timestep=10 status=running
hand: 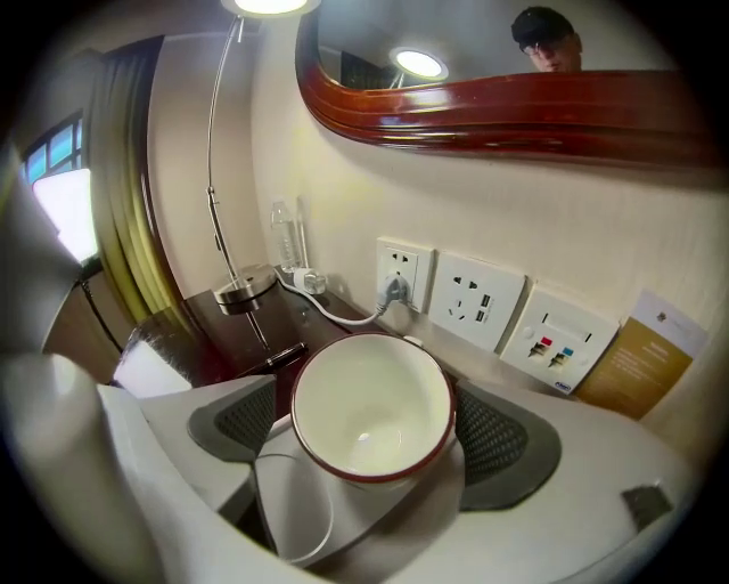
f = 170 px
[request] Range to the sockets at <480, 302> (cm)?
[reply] In this image, the depth of the sockets at <480, 302> is roughly 15.6 centimetres.
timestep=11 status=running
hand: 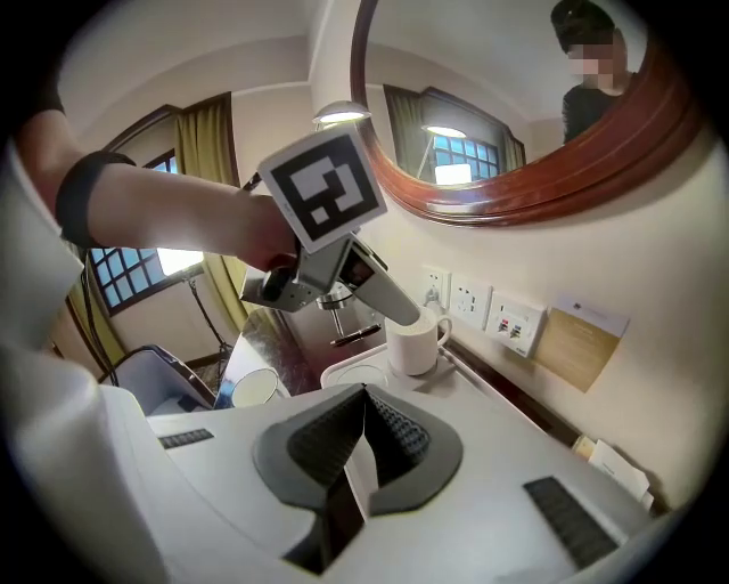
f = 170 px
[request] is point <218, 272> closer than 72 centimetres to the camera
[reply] no
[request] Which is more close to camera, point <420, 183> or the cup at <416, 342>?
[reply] Of point <420, 183> and the cup at <416, 342>, the lower depth value goes to the cup at <416, 342>.
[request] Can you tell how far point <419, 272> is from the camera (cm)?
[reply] The distance between the lens and point <419, 272> is 44.0 centimetres.
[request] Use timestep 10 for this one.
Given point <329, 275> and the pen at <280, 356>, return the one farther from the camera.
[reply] Of point <329, 275> and the pen at <280, 356>, the camera is farther from point <329, 275>.
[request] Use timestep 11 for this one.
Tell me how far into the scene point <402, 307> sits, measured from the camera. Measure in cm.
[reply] The estimated depth of point <402, 307> from the camera is 16.2 centimetres.
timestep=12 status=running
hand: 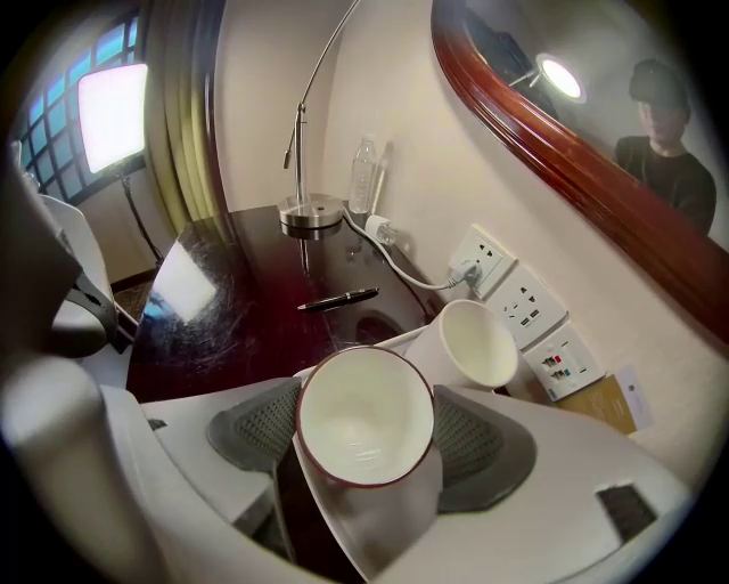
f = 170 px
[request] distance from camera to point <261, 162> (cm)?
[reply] Point <261, 162> is at a depth of 68.5 centimetres.
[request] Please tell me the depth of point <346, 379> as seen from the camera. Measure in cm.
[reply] The camera is separated from point <346, 379> by 11.0 centimetres.
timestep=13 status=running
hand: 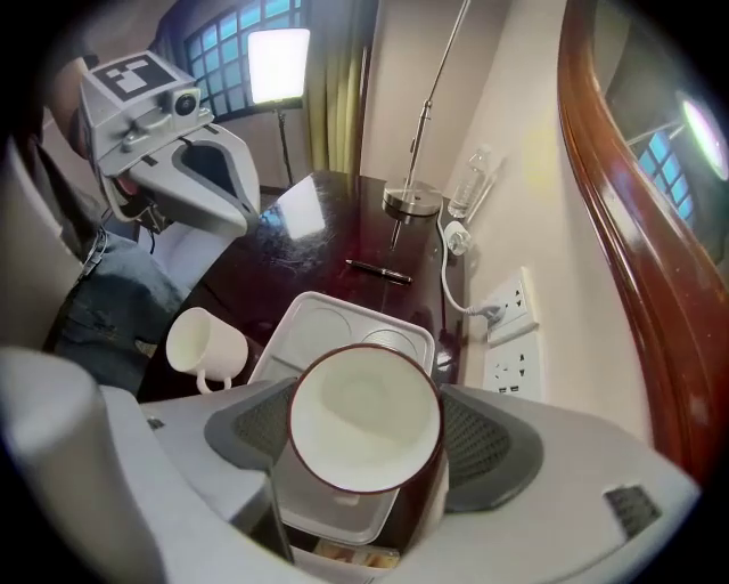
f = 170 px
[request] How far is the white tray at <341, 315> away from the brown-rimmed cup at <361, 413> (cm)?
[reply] The distance from the white tray at <341, 315> to the brown-rimmed cup at <361, 413> is 17.5 centimetres.
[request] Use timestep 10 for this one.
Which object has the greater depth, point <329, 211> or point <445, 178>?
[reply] Given point <329, 211> and point <445, 178>, the farther one from the lens is point <329, 211>.
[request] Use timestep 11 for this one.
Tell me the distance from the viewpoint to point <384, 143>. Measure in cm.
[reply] The camera sees point <384, 143> at a depth of 37.3 centimetres.
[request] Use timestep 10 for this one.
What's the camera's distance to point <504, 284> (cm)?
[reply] Relative to the camera, point <504, 284> sits at a depth of 13.3 centimetres.
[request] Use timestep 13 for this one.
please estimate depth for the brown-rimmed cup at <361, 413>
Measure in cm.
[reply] The z-distance from the camera to the brown-rimmed cup at <361, 413> is 10.0 centimetres.
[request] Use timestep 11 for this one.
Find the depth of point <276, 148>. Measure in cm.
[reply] From the look of it, point <276, 148> is 87.9 centimetres from the camera.
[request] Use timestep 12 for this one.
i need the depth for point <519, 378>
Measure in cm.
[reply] Point <519, 378> has a depth from the camera of 20.0 centimetres.
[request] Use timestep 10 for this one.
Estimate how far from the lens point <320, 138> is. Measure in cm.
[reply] The distance from the camera to point <320, 138> is 26.3 centimetres.
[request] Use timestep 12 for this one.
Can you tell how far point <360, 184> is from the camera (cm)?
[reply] From the look of it, point <360, 184> is 43.2 centimetres from the camera.
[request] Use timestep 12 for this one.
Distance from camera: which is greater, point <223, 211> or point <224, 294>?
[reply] Looking at point <223, 211> and point <224, 294>, the one further back is point <223, 211>.
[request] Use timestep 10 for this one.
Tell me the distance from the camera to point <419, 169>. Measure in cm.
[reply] The camera is separated from point <419, 169> by 16.0 centimetres.
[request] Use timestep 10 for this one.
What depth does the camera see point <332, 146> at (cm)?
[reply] Relative to the camera, point <332, 146> sits at a depth of 25.0 centimetres.
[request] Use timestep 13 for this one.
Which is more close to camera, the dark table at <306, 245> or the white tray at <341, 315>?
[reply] Of the dark table at <306, 245> and the white tray at <341, 315>, the lower depth value goes to the white tray.
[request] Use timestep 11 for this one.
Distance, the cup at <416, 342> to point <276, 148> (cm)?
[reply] The straight-line distance between the cup at <416, 342> and point <276, 148> is 143.7 centimetres.
